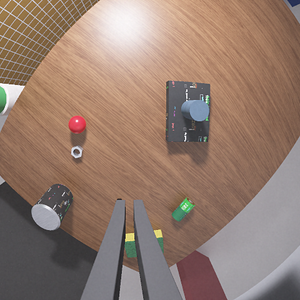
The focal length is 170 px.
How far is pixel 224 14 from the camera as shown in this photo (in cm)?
31.7

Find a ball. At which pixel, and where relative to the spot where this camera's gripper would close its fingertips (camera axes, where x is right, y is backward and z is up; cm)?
(77,124), offset (-13.6, -21.7, 9.1)

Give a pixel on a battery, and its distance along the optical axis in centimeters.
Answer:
[183,209], 41.3 centimeters

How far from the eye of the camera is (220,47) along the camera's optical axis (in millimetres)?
343

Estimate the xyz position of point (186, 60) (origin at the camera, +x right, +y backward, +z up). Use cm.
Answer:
(8.8, -34.5, 20.6)

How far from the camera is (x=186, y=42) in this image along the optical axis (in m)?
0.33

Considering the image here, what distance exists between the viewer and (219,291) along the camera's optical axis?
1.19m

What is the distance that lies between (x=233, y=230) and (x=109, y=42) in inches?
84.76

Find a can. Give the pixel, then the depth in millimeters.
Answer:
(52, 206), 297 millimeters

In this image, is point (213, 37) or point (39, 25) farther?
point (39, 25)

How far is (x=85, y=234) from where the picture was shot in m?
0.44

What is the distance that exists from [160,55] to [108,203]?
38.7 cm

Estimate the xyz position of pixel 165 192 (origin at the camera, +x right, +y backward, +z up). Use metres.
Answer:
(0.041, -0.427, -0.111)

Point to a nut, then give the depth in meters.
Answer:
(75, 154), 0.366 meters

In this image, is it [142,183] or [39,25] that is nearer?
[142,183]

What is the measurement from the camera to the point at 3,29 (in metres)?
0.30

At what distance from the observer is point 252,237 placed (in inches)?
71.43

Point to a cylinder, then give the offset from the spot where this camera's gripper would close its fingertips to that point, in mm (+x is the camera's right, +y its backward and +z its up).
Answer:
[195, 110], offset (97, -195, 111)

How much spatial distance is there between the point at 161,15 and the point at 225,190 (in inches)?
19.40

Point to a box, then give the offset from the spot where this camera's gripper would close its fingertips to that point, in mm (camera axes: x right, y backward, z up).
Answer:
(175, 116), offset (67, -247, 110)

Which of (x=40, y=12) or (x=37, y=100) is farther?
(x=40, y=12)

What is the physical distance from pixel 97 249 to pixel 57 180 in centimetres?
26.5

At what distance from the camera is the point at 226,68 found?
0.36m
